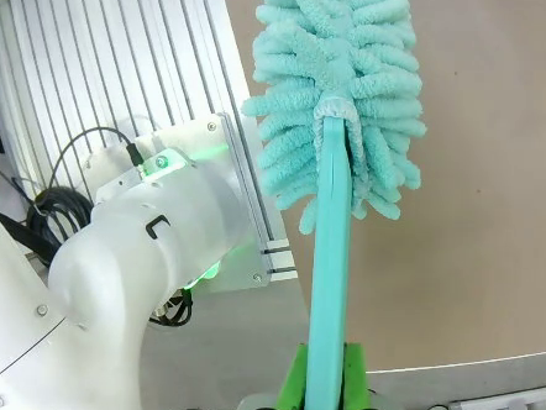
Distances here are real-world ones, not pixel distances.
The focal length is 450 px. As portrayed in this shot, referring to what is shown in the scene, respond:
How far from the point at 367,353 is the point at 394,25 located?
388 millimetres

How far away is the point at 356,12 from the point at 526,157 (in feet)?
0.879

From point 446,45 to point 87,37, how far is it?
47.1 cm

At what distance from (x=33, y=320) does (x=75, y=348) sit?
0.037m

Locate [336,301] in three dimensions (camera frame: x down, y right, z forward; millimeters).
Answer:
(26, 17, 118)

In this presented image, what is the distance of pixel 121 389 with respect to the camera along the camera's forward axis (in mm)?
298

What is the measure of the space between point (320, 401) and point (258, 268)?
44.1 centimetres

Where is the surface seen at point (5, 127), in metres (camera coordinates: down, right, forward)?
(-0.133, -0.434, 0.641)

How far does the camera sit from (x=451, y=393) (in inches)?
53.93

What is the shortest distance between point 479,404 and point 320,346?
1.456 meters

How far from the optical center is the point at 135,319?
324 mm

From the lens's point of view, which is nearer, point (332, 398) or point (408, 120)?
point (332, 398)

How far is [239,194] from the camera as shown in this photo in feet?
1.840

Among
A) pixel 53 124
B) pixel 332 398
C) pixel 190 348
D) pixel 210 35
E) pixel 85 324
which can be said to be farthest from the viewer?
pixel 190 348

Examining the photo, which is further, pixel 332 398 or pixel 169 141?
pixel 169 141

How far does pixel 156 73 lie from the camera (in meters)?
0.568

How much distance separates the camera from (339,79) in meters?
0.141

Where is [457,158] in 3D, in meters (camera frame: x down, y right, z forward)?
(-0.041, 0.156, 0.361)

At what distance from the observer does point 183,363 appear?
60.48 inches

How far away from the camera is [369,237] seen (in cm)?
41.3

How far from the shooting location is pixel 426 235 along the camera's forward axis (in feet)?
1.289

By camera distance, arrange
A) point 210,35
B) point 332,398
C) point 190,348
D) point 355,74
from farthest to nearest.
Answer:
point 190,348 > point 210,35 > point 355,74 > point 332,398
